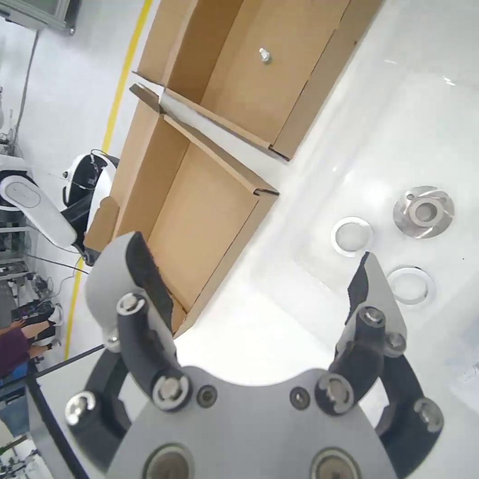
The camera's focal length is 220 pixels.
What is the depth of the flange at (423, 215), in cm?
23.7
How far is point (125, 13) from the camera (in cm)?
147.7
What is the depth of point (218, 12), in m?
0.30
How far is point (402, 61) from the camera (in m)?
0.23
